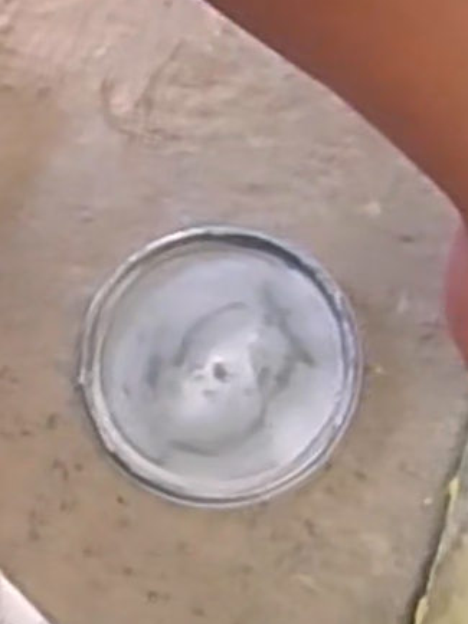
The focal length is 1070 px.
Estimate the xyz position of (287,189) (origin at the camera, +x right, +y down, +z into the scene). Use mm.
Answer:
(29, -67, 591)

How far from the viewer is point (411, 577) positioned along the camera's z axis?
520 millimetres

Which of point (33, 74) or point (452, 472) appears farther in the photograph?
point (33, 74)

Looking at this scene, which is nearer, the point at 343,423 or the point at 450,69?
the point at 450,69

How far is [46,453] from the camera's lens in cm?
55.1

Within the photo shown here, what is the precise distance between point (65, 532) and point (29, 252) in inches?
6.00

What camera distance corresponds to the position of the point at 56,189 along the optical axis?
0.59 metres

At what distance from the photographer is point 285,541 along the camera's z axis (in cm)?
53.0

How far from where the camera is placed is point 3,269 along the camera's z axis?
58.0 centimetres

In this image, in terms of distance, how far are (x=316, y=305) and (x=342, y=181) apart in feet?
0.25

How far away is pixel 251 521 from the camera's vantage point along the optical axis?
0.53m

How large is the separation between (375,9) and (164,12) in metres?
0.37

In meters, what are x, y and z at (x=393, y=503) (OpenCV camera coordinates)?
(0.080, 0.096, 0.532)

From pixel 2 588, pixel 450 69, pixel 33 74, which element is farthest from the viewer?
pixel 33 74

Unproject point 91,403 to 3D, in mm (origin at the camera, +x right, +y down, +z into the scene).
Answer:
(-74, 48, 553)

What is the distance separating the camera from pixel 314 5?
280 millimetres

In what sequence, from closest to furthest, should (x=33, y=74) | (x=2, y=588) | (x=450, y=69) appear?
(x=450, y=69)
(x=2, y=588)
(x=33, y=74)

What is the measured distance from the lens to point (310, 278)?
56.2 centimetres

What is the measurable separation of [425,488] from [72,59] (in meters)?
0.31

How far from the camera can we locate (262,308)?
560mm

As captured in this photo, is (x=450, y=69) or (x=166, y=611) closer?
(x=450, y=69)

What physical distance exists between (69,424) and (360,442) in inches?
5.93

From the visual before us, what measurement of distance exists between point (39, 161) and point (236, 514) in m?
0.22
